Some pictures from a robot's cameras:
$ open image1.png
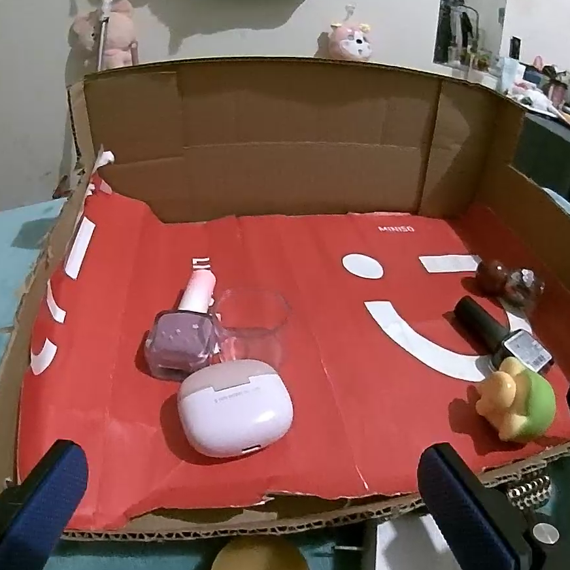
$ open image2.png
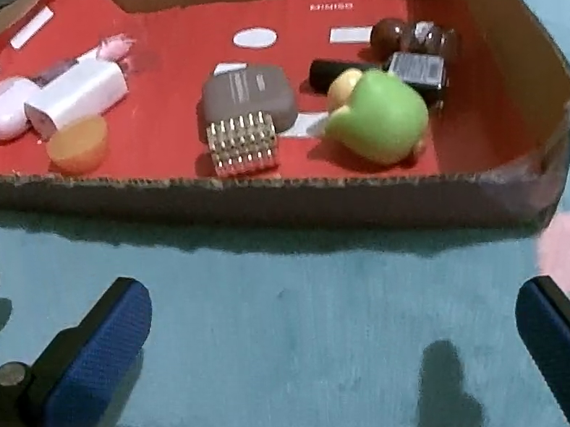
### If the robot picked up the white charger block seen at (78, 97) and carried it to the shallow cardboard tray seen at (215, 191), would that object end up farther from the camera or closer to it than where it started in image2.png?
closer

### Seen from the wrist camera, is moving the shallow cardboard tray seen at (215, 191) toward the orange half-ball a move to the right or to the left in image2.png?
left

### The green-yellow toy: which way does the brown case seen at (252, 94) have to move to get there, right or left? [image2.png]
right

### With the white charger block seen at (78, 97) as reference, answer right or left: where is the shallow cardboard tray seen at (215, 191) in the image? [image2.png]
right

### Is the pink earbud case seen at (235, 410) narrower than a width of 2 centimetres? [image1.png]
nope

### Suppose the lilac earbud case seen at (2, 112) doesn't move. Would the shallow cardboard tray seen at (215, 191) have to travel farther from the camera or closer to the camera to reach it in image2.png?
farther

